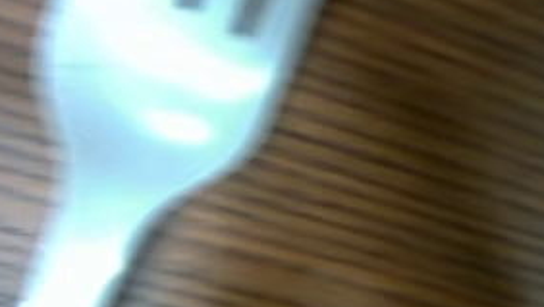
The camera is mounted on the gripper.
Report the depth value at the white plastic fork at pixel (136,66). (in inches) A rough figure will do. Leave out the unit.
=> 3
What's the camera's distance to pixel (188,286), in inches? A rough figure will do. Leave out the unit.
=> 4
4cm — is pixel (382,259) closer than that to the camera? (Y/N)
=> N
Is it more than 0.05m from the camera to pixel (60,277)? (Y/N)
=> Y
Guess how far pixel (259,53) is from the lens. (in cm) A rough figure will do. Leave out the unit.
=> 8
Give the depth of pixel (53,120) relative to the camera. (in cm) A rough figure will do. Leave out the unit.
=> 9
